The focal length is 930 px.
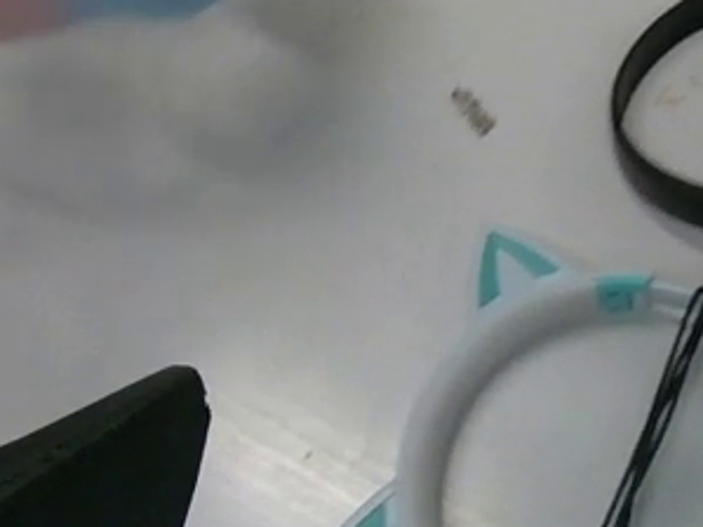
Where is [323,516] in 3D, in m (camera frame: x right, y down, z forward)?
(-0.011, 0.106, 0.394)

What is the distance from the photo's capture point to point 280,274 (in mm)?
443

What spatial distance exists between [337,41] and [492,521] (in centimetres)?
25.9

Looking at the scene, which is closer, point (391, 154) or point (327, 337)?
point (327, 337)

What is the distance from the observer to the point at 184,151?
1.572 feet

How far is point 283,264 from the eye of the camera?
1.460 ft

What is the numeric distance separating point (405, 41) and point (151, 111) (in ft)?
0.441

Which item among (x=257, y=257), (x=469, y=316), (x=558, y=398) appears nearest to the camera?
(x=558, y=398)

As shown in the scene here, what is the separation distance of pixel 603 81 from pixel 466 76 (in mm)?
69

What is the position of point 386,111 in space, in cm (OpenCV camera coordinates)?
(1.8, -7.6, 46.9)

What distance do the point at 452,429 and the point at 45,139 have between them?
25.8cm

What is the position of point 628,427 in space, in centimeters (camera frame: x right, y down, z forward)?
(11.8, 7.0, 38.2)

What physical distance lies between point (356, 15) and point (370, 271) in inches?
5.85

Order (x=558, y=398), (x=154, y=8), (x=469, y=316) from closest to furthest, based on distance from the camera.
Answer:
(x=154, y=8)
(x=558, y=398)
(x=469, y=316)

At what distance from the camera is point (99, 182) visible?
1.574 feet

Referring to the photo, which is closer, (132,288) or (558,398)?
(558,398)

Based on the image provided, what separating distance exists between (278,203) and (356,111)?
62 mm

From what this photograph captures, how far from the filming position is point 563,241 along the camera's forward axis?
0.425 meters

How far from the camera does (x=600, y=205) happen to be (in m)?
0.428

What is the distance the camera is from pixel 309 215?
45.3 cm

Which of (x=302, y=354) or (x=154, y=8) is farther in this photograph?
(x=302, y=354)

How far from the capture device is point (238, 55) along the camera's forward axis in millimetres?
498

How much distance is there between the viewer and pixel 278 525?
396 mm
